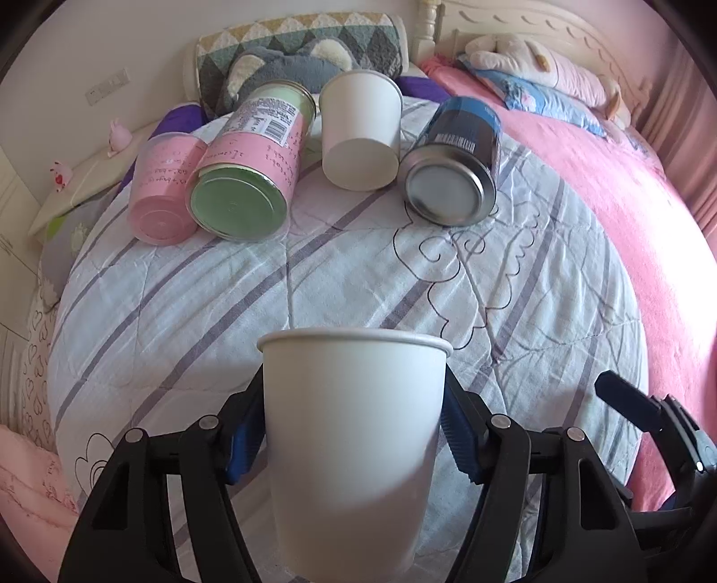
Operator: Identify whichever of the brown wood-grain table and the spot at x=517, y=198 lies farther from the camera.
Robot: Not found.
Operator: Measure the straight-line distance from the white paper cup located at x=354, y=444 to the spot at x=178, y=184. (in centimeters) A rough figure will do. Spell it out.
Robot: Eighteen centimetres.
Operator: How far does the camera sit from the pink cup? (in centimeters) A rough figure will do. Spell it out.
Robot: Fourteen centimetres.
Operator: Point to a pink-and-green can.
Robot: x=249, y=166
